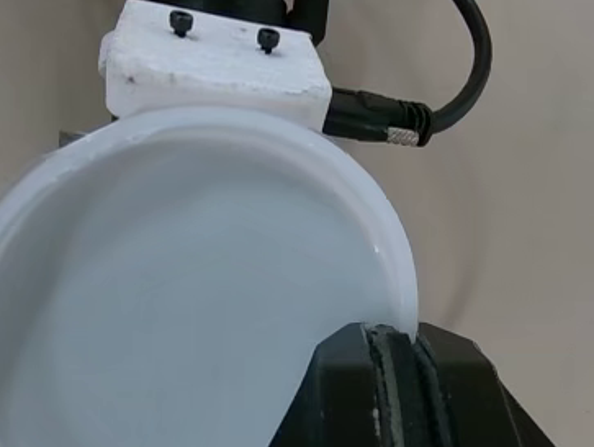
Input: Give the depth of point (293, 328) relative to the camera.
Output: 10.2 cm
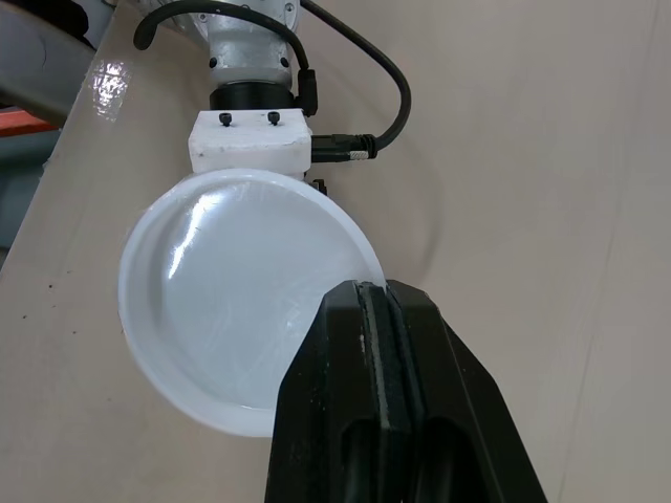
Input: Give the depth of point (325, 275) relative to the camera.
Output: 11.0 cm
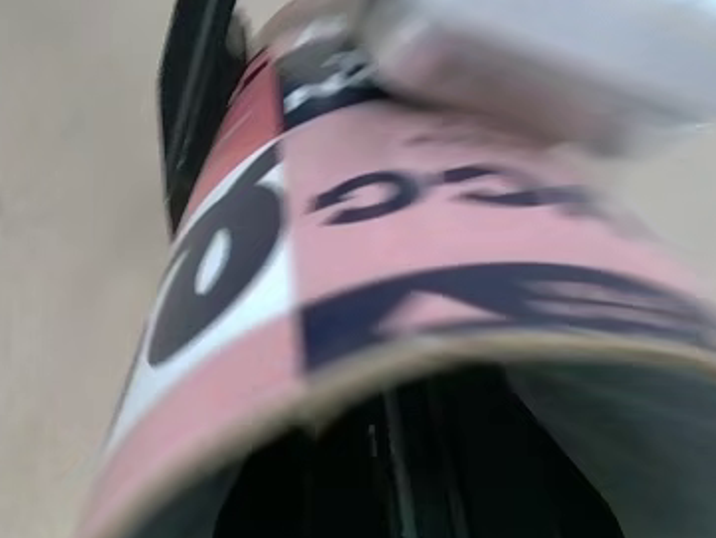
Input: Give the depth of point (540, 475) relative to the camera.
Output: 6.7 cm
